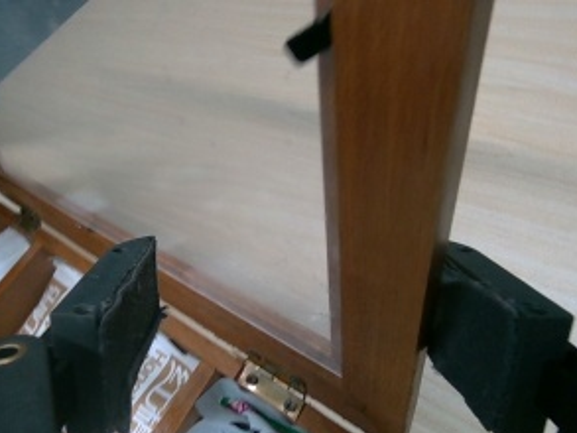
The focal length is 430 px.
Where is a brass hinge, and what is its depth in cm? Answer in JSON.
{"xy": [280, 388], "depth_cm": 14.0}
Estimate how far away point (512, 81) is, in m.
0.239
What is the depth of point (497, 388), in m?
0.070
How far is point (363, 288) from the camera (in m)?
0.081
